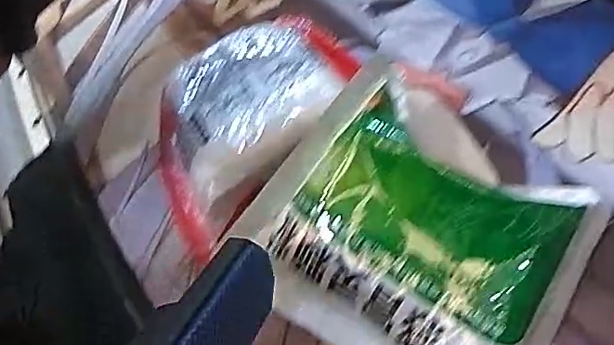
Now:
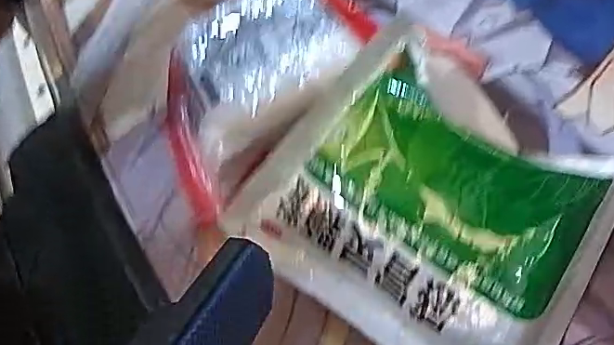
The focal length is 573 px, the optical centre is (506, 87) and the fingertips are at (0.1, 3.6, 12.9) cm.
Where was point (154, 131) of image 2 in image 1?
[148, 169]
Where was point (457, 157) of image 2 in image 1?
[436, 192]
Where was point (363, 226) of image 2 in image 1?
[349, 259]
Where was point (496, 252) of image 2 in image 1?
[476, 281]
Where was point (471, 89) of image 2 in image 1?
[452, 122]
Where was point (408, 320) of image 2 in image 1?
out of view
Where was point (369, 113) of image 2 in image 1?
[351, 151]
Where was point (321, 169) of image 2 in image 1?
[308, 205]
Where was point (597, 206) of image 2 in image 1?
[573, 234]
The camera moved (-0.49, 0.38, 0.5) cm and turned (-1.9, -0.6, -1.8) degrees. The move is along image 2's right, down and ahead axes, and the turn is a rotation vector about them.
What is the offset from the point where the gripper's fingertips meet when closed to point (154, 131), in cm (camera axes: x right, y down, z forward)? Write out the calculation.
In image 1: (148, 169)
Lens distortion: too large to triangulate
Depth by eye ≈ 16.3 cm
Right of the camera ≈ -11.6 cm
Down from the camera ≈ 1.5 cm
From the fingertips = (right, down, depth) − fingertips = (-11.6, 1.5, 16.3) − (0.1, 3.6, 12.9) = (-11.7, -2.1, 3.4) cm
Would the fingertips close on that exact spot? no
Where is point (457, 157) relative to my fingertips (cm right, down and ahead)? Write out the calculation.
In image 1: (436, 192)
Lens distortion: too large to triangulate
Depth by eye ≈ 13.1 cm
Right of the camera = (x − centre x) × depth / focal length = (457 − 506) × 13.1 / 573 = -1.1 cm
Down from the camera = (y − centre y) × depth / focal length = (157 − 87) × 13.1 / 573 = 1.6 cm
From the fingertips = (right, down, depth) − fingertips = (-1.1, 1.6, 13.1) − (0.1, 3.6, 12.9) = (-1.2, -2.0, 0.2) cm
Would the fingertips close on that exact spot? no
